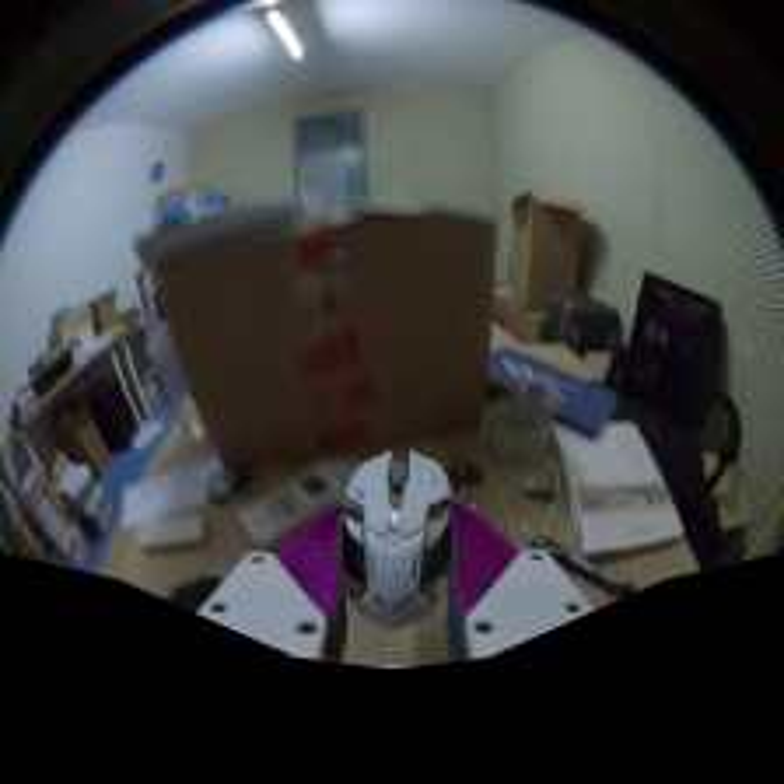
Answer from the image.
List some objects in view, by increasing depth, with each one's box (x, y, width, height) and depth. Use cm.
1. black pen: [536, 536, 98, 59], 23.6 cm
2. white book: [553, 424, 129, 132], 28.4 cm
3. white remote control: [136, 514, 70, 36], 29.3 cm
4. white paper sheet: [119, 458, 101, 70], 33.5 cm
5. large cardboard box: [136, 214, 358, 252], 35.0 cm
6. white remote control: [238, 462, 116, 84], 35.8 cm
7. clear plastic container: [486, 396, 70, 90], 39.2 cm
8. blue box: [490, 350, 126, 88], 45.6 cm
9. tall cardboard box: [508, 192, 73, 120], 157.9 cm
10. blue box: [154, 189, 74, 39], 224.1 cm

